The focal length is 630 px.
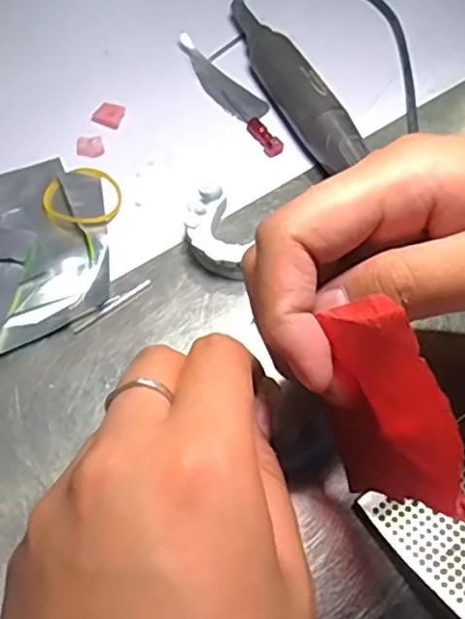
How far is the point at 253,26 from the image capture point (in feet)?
1.266

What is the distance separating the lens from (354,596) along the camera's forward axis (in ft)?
0.769

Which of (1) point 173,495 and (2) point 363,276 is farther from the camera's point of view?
(2) point 363,276

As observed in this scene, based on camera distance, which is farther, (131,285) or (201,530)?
(131,285)

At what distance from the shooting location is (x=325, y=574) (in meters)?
0.238

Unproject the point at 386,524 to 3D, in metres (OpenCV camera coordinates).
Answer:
(0.059, 0.083, 0.241)

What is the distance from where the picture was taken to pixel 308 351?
19.1 centimetres

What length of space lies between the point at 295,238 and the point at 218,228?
0.140m

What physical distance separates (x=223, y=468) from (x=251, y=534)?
0.017 meters

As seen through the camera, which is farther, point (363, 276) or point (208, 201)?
point (208, 201)

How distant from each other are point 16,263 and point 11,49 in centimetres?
17.5

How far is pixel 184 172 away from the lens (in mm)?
342

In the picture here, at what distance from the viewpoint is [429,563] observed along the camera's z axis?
0.756 feet

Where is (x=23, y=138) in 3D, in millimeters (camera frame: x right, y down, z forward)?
(-119, -98, 357)

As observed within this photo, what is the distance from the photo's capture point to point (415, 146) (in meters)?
0.194

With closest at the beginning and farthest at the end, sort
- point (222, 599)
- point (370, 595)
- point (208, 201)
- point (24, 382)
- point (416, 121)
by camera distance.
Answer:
point (222, 599), point (370, 595), point (24, 382), point (208, 201), point (416, 121)

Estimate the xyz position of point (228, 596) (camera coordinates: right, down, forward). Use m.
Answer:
(-0.001, 0.066, 0.144)

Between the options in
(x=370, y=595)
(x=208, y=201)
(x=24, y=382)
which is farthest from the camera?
(x=208, y=201)

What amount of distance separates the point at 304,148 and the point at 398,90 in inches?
3.06

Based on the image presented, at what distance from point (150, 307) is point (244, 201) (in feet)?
0.261

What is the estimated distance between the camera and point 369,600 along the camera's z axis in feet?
0.768

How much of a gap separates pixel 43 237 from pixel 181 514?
0.203 m

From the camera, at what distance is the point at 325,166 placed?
1.088 ft
